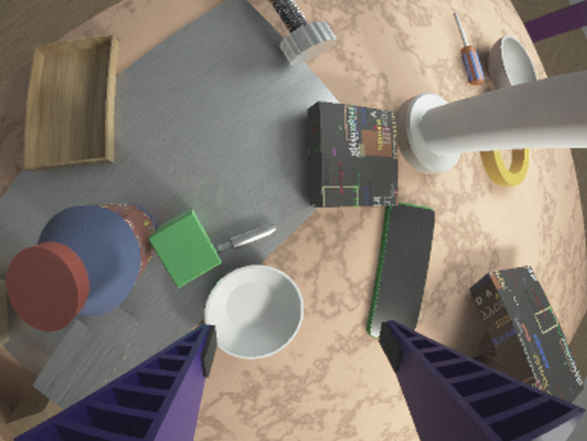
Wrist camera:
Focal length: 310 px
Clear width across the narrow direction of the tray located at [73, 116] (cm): 7.3
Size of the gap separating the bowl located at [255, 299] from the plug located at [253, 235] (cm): 1.7
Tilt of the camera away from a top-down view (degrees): 20
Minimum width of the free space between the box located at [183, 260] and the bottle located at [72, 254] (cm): 0.4
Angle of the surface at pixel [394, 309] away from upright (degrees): 90
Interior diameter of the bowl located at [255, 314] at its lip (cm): 7.9
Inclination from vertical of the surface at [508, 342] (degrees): 0
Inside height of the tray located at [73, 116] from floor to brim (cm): 2.0
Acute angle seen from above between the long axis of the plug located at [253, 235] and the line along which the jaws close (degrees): 20
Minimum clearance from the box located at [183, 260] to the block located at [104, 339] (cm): 7.0
